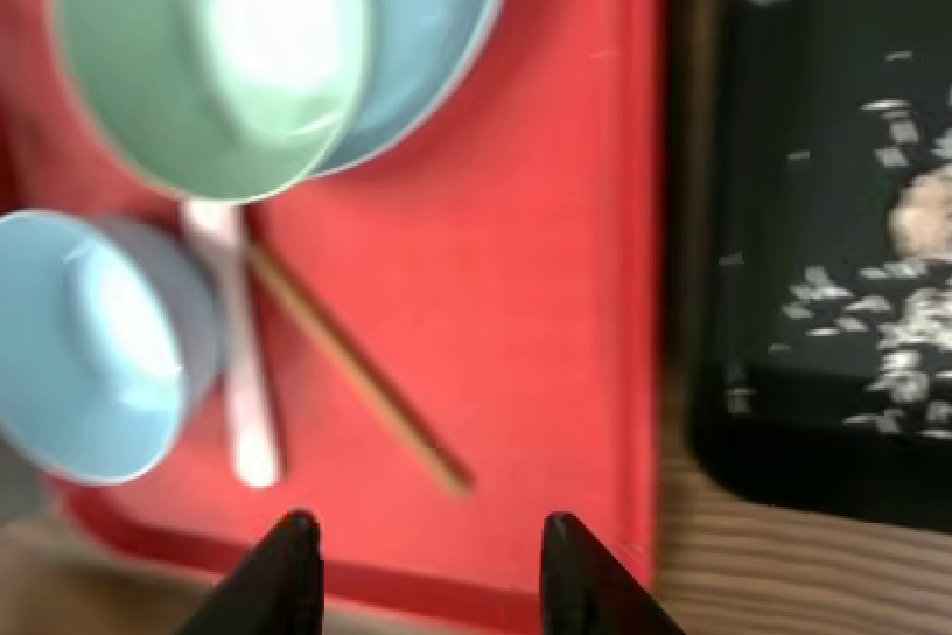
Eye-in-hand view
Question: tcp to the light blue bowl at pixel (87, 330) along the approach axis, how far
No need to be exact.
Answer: ~24 cm

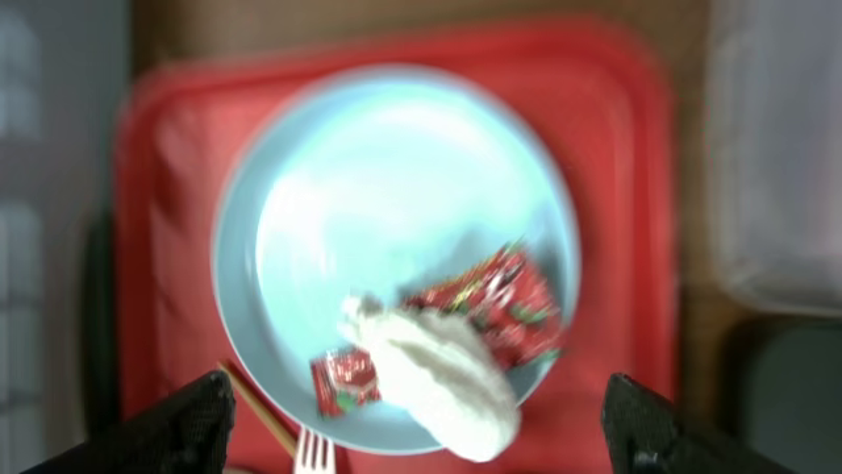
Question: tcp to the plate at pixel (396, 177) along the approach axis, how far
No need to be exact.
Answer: ~14 cm

